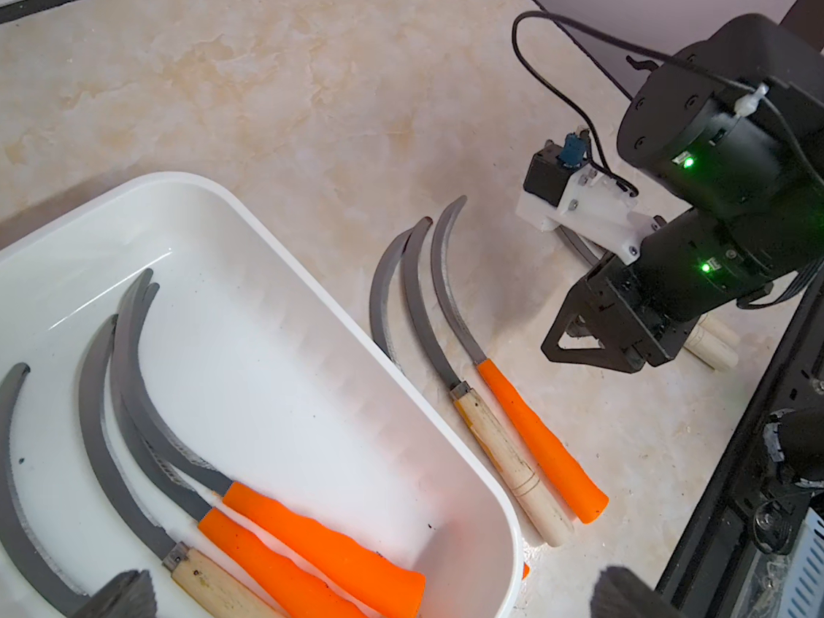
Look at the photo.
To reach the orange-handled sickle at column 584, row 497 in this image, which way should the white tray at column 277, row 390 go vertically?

down

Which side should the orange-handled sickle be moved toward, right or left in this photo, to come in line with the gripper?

left

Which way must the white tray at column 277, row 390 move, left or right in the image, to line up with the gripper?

right

